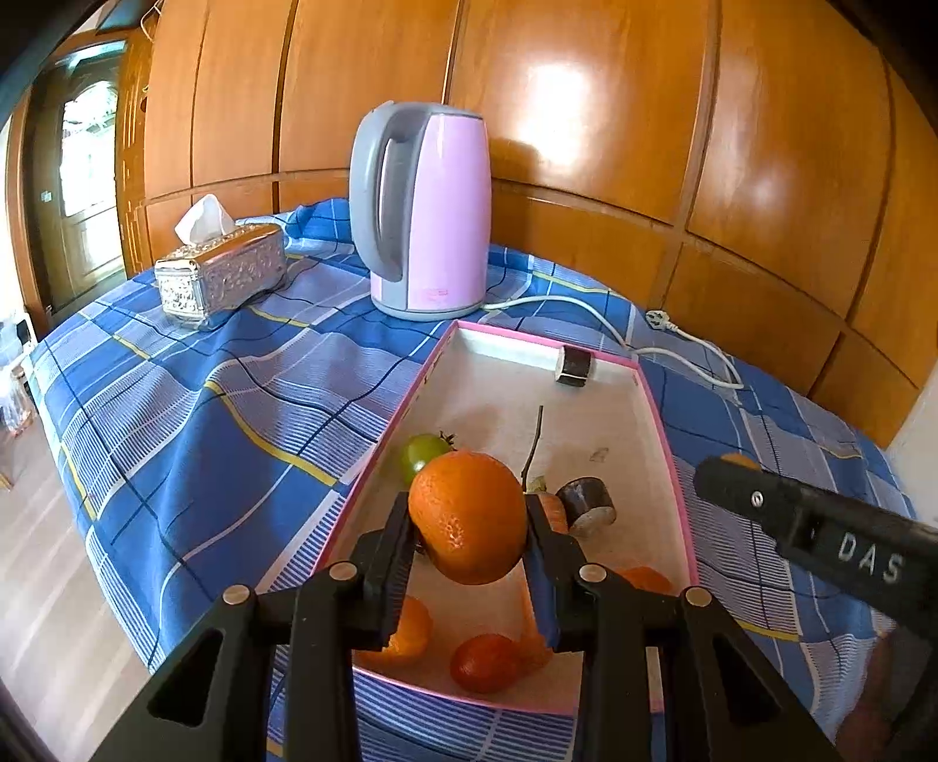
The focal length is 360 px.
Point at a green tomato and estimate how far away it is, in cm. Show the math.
Position in the image: (421, 448)
Edge pixels: (401, 469), (443, 434)
Apparent span = sqrt((443 - 401)^2 + (469 - 434)^2) = 55 px
Actual span: about 3.2 cm
Depth = focal length * actual span / apparent span = 360 * 3.2 / 55 = 20.9 cm
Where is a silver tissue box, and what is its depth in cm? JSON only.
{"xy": [203, 281], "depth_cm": 31.5}
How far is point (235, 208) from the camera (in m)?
0.63
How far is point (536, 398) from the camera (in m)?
0.30
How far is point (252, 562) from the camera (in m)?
0.16
